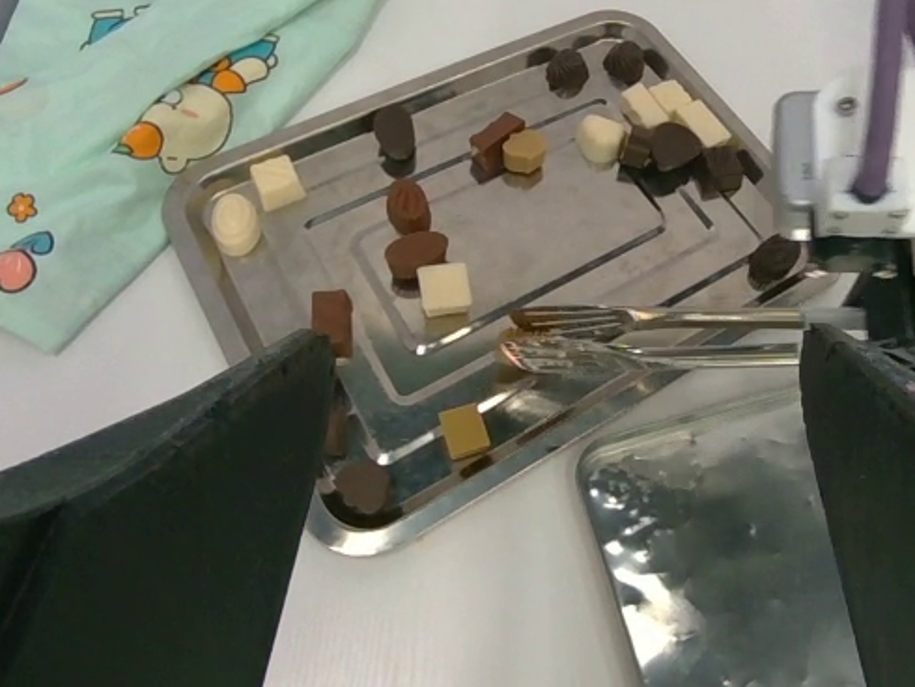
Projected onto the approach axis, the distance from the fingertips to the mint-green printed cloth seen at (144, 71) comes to 302 millimetres.
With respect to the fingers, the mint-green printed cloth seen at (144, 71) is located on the left.
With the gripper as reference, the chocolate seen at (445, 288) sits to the left.
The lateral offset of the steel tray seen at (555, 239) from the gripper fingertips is 8 millimetres left.
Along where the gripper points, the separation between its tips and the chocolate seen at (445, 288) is 183 millimetres.
